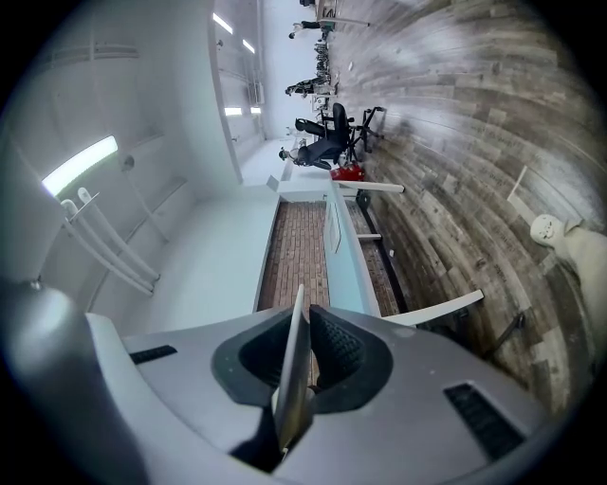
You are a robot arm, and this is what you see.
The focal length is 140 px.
Query: does the surface at (251, 173) sit closer to the lens than the surface at (345, 145) does
Reply YES or NO.
Result: NO.
Query: How much distance separates the camera from the surface at (385, 305)?
Result: 1.2 m.
Query: Checking: how far is the surface at (214, 242) from my camera right now?
Result: 1.7 m.
Query: ok so the surface at (225, 130) and the surface at (227, 288), which one is further away from the camera in this shot
Result: The surface at (225, 130).
Query: How far into the scene is the surface at (316, 171), counting from the camera?
Result: 3.2 m.
Query: What's the straight distance from the surface at (214, 242) over to the surface at (225, 130)?
Result: 1.7 m.
